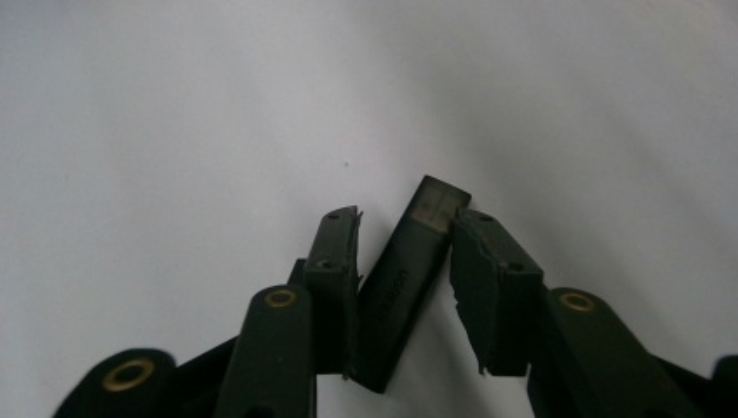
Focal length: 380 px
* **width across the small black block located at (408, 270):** 16 mm
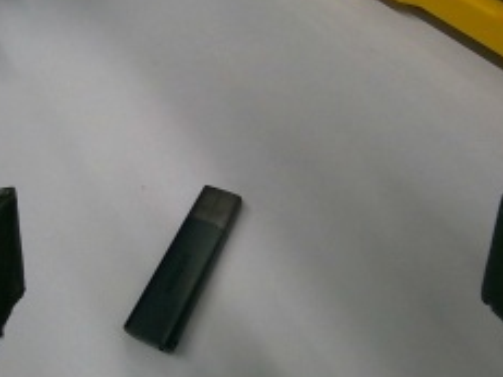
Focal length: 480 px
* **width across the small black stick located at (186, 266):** 16 mm
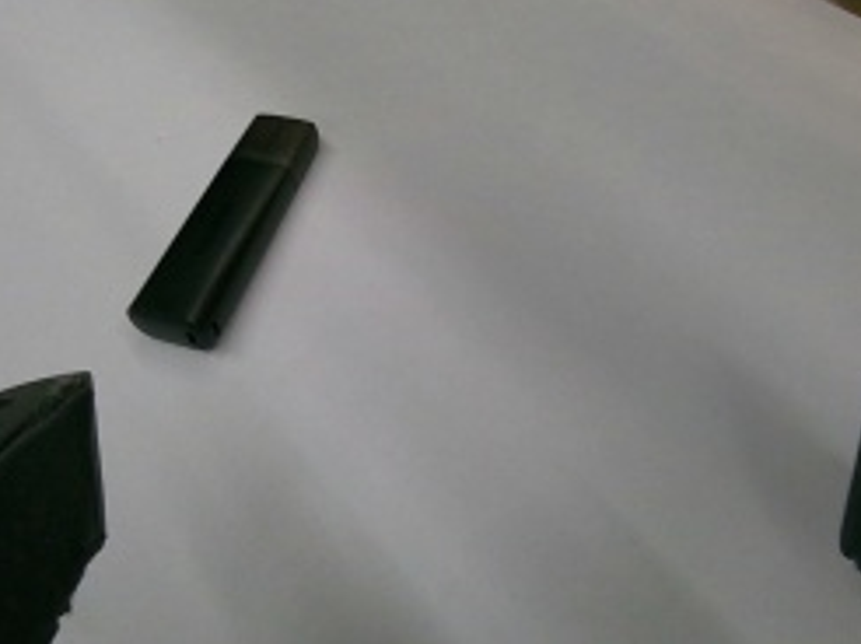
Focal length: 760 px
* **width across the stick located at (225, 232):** 18 mm
